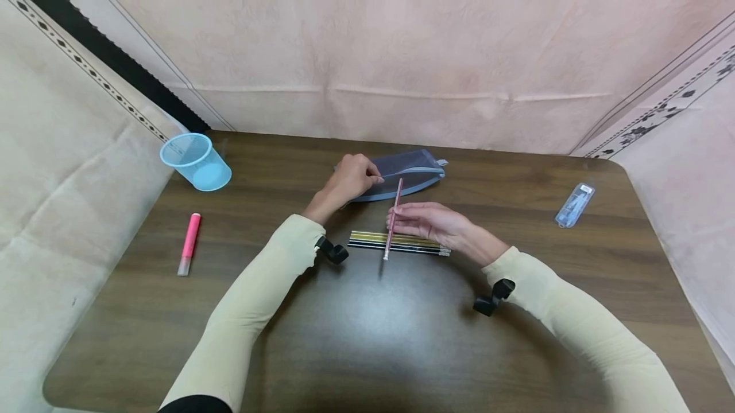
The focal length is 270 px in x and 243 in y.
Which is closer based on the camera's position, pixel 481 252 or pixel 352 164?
pixel 481 252

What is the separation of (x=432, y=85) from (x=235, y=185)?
1.485 ft

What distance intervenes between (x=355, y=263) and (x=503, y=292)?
0.789 ft

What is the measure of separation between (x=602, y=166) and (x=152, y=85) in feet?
3.151

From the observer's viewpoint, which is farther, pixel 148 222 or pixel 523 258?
pixel 148 222

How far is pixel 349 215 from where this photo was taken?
0.545 metres

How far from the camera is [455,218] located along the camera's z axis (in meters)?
0.412

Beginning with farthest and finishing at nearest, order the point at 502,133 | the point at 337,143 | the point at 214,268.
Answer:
the point at 337,143
the point at 502,133
the point at 214,268

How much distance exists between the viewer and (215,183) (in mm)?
586

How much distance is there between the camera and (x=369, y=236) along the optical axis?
521 mm

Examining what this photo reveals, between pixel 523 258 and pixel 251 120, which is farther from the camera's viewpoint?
pixel 251 120

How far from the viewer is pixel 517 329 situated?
0.441 m

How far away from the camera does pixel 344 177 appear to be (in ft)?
1.447

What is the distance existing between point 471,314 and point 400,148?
0.410 m

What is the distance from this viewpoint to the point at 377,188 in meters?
0.578

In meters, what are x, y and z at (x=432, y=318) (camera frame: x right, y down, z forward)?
(0.102, 0.202, 0.445)

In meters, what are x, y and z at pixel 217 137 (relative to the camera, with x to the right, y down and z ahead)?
(-0.374, -0.188, 0.668)

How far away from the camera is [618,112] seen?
52.3 centimetres

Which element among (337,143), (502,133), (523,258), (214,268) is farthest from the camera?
(337,143)

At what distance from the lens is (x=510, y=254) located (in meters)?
0.379

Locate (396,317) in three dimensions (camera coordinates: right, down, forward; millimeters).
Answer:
(44, 199, 443)

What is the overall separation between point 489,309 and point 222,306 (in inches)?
13.91

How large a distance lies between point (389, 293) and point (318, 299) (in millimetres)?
122
